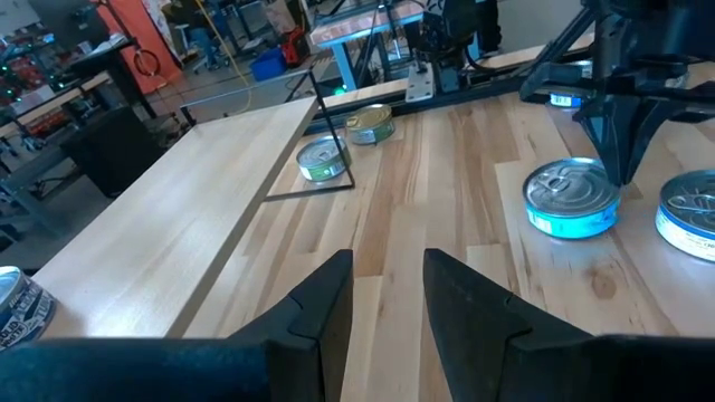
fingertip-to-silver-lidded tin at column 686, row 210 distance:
322 mm
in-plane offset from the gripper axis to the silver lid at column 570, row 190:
195 mm right and 52 mm down
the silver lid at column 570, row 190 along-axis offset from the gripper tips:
239 mm
